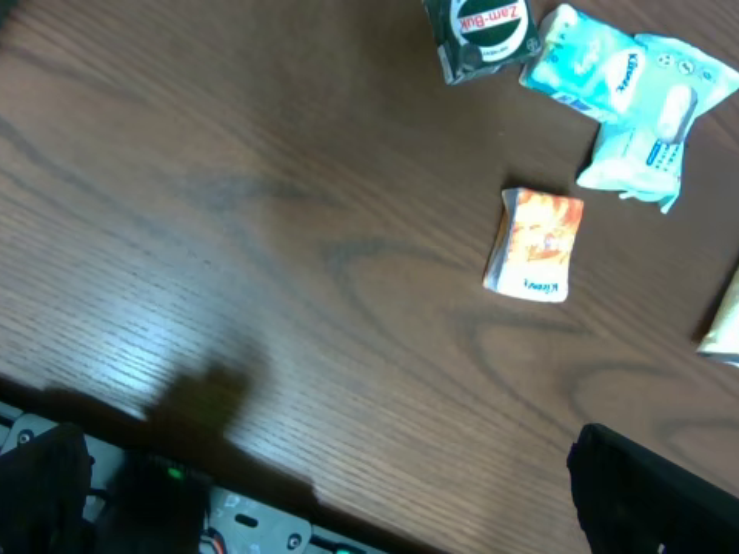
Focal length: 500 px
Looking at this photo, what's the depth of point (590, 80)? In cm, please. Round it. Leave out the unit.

35

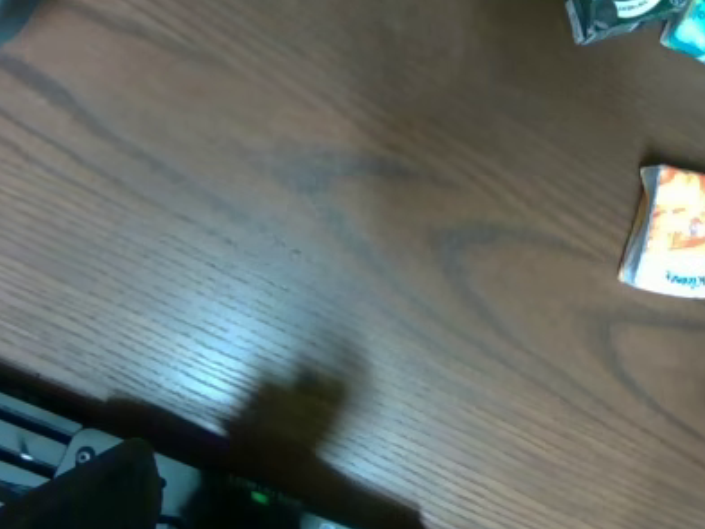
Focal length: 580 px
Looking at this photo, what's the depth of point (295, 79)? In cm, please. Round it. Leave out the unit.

34

